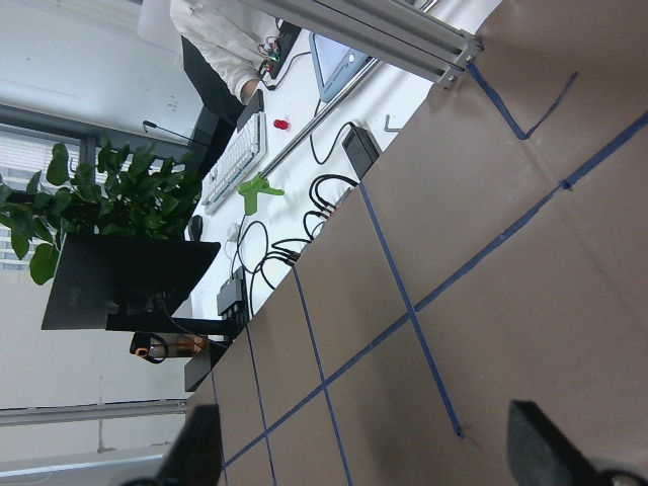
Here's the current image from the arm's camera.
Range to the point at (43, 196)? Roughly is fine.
268 centimeters
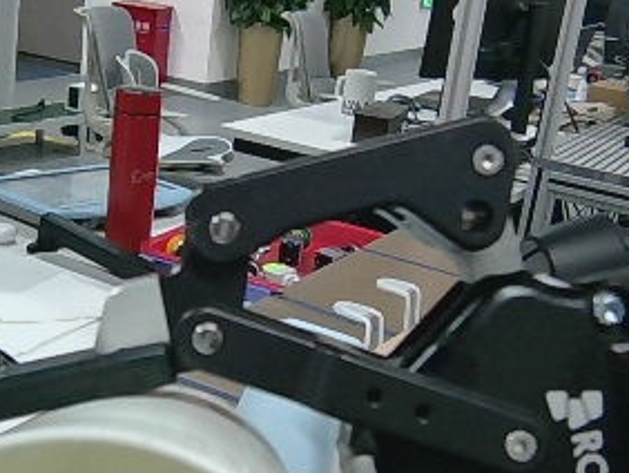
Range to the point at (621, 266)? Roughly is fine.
20 centimeters
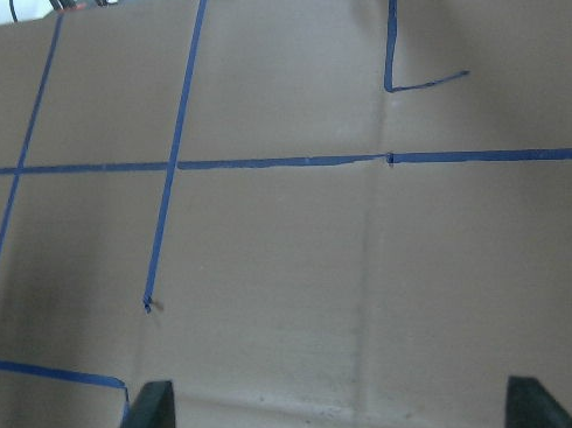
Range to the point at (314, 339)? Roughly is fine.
51 centimeters
